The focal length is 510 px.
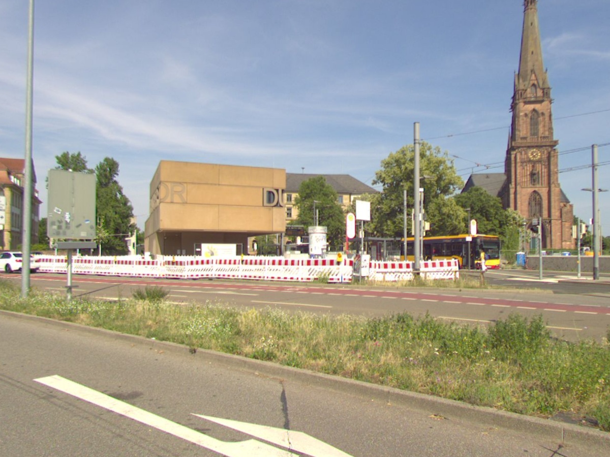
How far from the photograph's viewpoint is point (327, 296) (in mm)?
16790

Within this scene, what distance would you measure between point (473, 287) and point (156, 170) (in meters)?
26.4

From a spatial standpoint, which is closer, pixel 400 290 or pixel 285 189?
pixel 400 290

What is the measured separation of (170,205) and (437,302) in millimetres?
24954

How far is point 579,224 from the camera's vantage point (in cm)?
2946

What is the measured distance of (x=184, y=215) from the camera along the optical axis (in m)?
35.8

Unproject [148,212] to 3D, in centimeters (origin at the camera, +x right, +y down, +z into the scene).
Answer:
(-1432, -142, 4706)

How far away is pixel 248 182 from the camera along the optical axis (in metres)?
37.5

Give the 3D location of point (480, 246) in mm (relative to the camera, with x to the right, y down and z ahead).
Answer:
(13749, 1333, 39312)

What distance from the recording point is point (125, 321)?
9.73 metres

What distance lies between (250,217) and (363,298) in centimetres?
2242

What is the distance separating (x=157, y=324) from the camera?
31.2ft

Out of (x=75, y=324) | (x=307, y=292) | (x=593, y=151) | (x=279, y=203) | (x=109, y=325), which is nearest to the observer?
(x=109, y=325)

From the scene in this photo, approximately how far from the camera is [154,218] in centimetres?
3979

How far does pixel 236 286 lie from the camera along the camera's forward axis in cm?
2293

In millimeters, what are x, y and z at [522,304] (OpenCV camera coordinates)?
(6182, 2093, 14181)

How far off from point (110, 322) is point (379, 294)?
10025 millimetres

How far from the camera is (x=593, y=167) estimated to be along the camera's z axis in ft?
88.0

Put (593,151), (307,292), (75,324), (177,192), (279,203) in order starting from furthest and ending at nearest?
(279,203) > (177,192) > (593,151) > (307,292) > (75,324)

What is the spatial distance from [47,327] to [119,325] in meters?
1.76

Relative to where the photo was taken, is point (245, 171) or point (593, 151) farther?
point (245, 171)

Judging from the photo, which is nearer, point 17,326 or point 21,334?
point 21,334

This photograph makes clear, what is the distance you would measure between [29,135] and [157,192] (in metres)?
24.8
